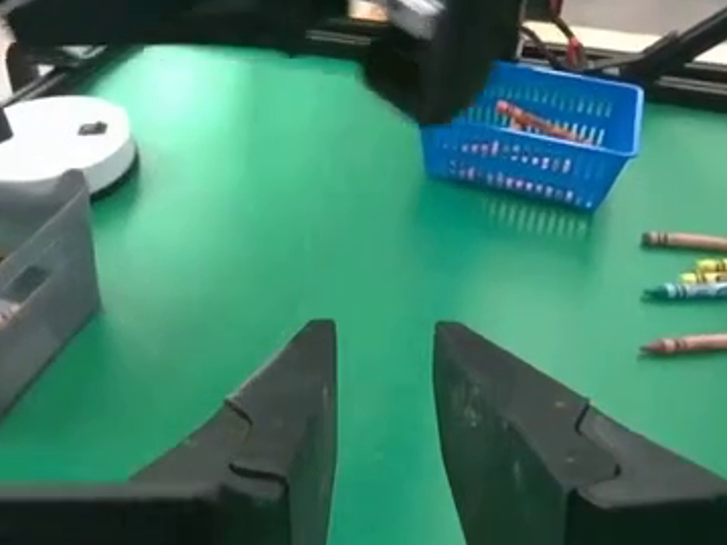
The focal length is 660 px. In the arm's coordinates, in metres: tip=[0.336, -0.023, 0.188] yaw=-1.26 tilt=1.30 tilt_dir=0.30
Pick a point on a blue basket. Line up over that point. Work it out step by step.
Blue basket: at (535, 138)
Spot straight below the gripper: below the image
Error right in the image ≈ 0.133 m
Error up in the image ≈ 0.319 m
Image right, in the arm's axes = (cos(yaw), sin(yaw)) = (cos(-1.26), sin(-1.26)) = (0.306, -0.952)
Image up, in the arm's axes = (-sin(yaw), cos(yaw)) = (0.952, 0.306)
Move = error right × image right + error up × image up = 0.133 × (0.306, -0.952) + 0.319 × (0.952, 0.306) = (0.344, -0.029) m
Goal = tip + move = (0.336, -0.023) + (0.344, -0.029) = (0.680, -0.052) m
Distance to move = √(0.344² + (-0.029)²) = 0.345 m
Lined up already (within 0.02 m)? 0.345 ≥ 0.02, so no
